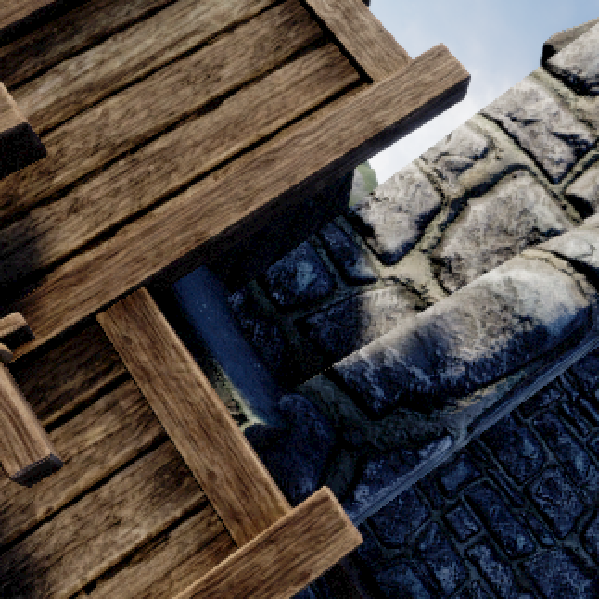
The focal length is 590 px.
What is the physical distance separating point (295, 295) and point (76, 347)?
1006mm

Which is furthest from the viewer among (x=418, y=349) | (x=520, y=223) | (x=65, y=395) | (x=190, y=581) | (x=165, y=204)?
(x=520, y=223)

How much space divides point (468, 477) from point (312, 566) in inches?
190

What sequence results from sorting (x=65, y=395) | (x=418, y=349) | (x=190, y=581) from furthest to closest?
1. (x=418, y=349)
2. (x=65, y=395)
3. (x=190, y=581)

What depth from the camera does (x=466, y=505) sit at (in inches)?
227

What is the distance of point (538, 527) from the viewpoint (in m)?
5.52

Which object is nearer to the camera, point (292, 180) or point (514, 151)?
point (292, 180)

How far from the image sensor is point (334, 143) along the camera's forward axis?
1835 mm

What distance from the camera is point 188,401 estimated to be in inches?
65.1

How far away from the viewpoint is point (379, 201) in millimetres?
2584

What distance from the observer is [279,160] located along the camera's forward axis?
6.01 feet

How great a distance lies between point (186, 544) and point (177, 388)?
1.34 feet

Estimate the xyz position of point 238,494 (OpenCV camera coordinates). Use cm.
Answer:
(-15, 51, 157)

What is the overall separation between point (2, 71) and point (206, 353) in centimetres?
117

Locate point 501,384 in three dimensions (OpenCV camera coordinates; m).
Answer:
(0.70, 0.29, 1.96)

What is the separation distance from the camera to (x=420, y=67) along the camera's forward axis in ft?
6.21

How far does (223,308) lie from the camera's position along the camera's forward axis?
246 cm

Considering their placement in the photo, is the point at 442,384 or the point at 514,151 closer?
the point at 442,384

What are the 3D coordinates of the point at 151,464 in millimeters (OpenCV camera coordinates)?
(-394, 449, 1648)

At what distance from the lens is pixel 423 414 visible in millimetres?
1975

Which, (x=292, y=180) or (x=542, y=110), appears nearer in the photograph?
(x=292, y=180)

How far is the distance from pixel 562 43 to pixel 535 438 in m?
4.04

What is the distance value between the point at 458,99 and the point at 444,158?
597 millimetres
